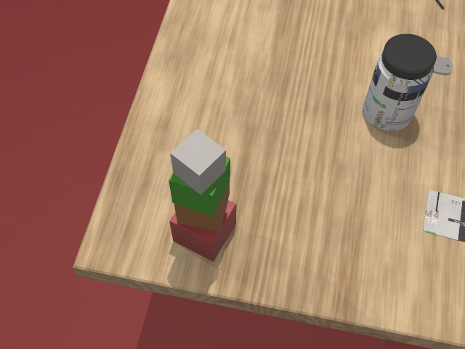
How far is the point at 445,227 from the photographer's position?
656mm

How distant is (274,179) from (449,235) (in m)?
0.201

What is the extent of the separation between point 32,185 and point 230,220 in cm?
101.6

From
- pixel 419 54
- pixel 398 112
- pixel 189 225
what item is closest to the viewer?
pixel 189 225

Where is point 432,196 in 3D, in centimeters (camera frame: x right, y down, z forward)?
(22.6, 2.5, 67.6)

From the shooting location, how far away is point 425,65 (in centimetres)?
63.1

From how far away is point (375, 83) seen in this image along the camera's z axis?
0.672 m

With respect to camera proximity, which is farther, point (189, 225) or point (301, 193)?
point (301, 193)

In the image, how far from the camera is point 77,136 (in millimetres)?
1583

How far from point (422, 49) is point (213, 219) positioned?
11.47 inches

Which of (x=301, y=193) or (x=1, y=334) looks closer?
(x=301, y=193)

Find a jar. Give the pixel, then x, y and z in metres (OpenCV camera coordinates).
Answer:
(399, 81), at (0.179, -0.099, 0.642)

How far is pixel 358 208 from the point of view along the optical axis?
66.9 centimetres

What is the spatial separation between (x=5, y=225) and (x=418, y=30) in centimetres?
107.5

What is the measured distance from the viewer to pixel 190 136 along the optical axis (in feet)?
1.680

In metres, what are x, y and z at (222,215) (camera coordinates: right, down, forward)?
(-0.010, 0.041, 0.595)

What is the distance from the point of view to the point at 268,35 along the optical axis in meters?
0.800

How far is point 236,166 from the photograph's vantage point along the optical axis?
0.696 meters
